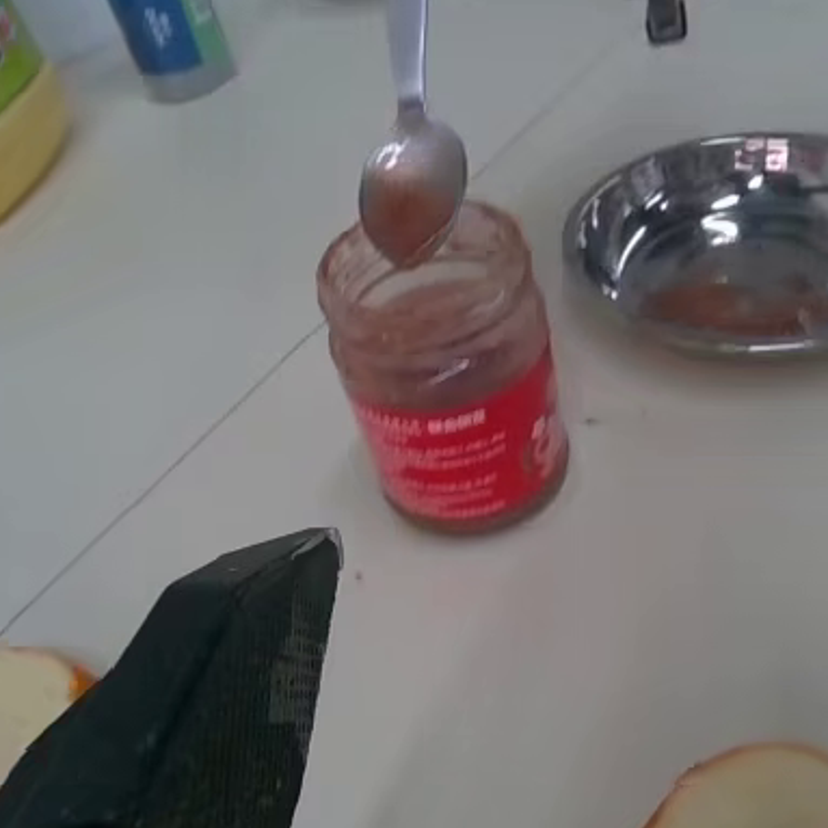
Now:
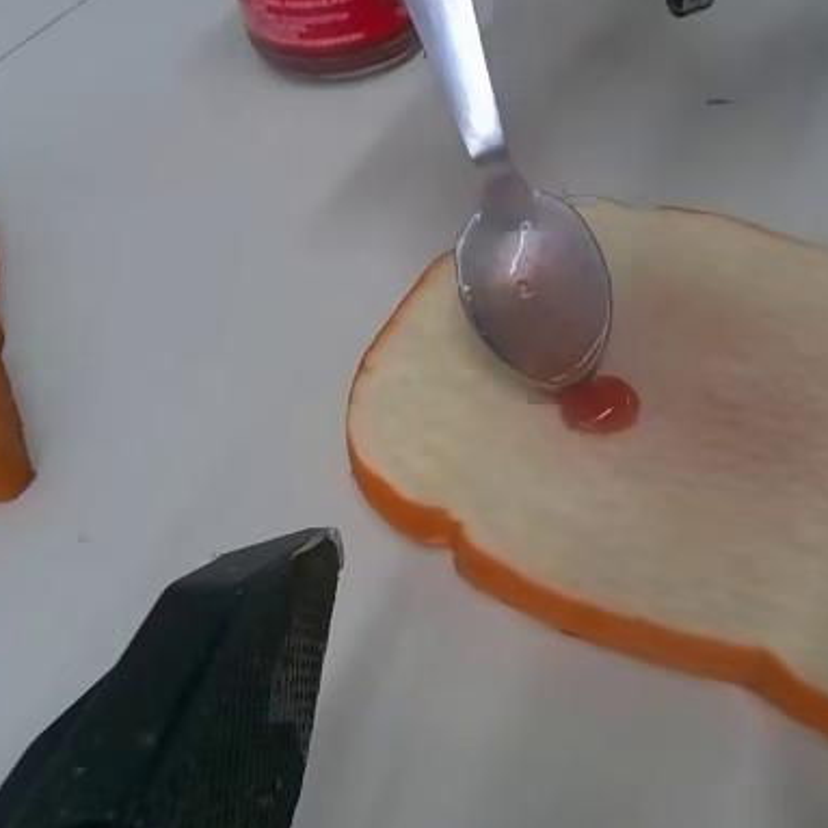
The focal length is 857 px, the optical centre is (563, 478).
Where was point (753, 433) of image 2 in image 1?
out of view
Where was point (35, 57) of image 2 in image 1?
[177, 499]
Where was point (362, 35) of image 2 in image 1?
[502, 503]
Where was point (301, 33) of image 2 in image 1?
[443, 506]
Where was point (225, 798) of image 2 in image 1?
on the gripper
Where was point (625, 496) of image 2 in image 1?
out of view
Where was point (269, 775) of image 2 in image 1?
on the gripper
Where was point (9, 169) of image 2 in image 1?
hidden
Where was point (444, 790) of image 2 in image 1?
out of view
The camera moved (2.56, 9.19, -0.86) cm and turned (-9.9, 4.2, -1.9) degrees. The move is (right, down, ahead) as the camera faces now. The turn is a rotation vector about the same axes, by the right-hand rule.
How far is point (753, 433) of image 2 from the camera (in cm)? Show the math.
Same point in image 1: out of view, so can't triangulate
Depth ≈ 16.0 cm
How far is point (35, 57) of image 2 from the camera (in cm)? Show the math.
Same point in image 1: (177, 499)
Lens distortion: too large to triangulate
Depth ≈ 26.9 cm
